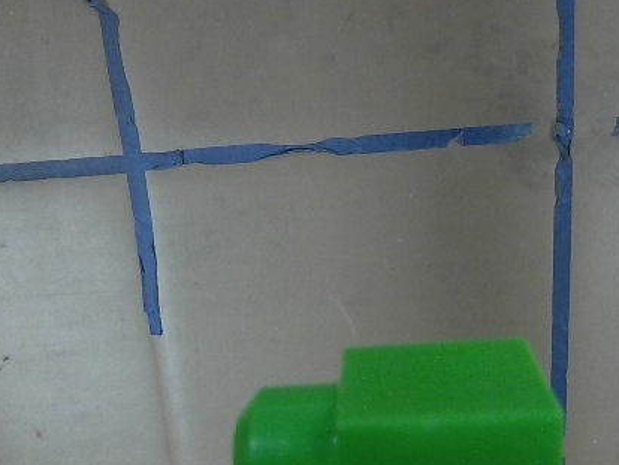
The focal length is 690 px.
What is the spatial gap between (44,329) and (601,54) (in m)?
0.352

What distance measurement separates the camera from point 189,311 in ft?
1.343

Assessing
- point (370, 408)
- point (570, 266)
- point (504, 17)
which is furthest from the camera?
point (570, 266)

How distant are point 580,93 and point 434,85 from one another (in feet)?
0.264

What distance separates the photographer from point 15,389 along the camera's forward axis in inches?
16.72

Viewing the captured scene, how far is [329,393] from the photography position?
0.137m

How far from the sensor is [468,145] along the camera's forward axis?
1.251 feet

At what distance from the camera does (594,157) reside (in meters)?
0.380

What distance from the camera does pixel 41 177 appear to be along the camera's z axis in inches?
15.48

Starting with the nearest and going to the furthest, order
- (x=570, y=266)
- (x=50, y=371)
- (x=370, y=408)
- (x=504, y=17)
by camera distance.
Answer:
(x=370, y=408)
(x=504, y=17)
(x=570, y=266)
(x=50, y=371)

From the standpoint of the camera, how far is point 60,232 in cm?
40.1

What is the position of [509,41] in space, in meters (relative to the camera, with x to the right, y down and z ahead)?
(0.107, -0.102, 0.368)

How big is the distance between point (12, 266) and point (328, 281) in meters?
0.181

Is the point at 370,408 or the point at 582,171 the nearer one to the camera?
the point at 370,408

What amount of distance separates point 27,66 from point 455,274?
26.1 cm

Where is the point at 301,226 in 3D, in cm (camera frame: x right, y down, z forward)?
(-0.5, -0.3, 39.6)

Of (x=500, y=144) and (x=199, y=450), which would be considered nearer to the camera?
(x=500, y=144)

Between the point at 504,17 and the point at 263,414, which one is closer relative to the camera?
the point at 263,414

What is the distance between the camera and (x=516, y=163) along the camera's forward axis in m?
0.383

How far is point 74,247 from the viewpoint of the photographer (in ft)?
1.320

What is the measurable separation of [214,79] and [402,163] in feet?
0.367

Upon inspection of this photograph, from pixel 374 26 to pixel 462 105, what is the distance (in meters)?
0.064

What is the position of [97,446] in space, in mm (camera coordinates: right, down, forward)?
(-132, 133, 433)
